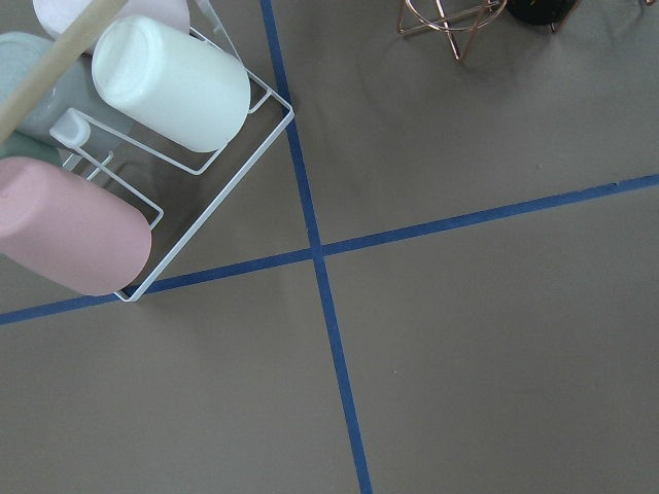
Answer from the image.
(1) At what distance from the camera does the point at <362, 187> appear (millimetres)? A rough figure will do. Leave out the unit.
Solution: 427
(2) Guess how far the point at <217, 176> is from the lens. (Unit: millimetres) A rough figure will do. Leave out the unit.
Solution: 435
(3) The point at <362, 187> is how far from the point at <399, 410> (millimetres)? A rough figure will do. Leave out the unit.
Solution: 195
(4) Q: distance between the point at <217, 176> and the point at <369, 467> (millimetres)? A rough figure will do. Leave out the unit.
Solution: 287
(5) Guess how far the point at <399, 410> is from the lens. (Unit: millimetres) A rough figure will do. Leave out the unit.
Solution: 408
(6) Tell me the distance from the viewpoint to the point at <34, 280>. (Unit: millimetres) A rough figure will do. Leave out the unit.
Solution: 438
(7) How far does the point at <53, 94> lie from the point of view of this shot (millimetres)? A rough figure will do. Leave out the unit.
Solution: 287
(8) Could you check if the point at <629, 337> is closer to the camera than 270 millimeters? Write 1 for yes and 0 for no.
Solution: 0
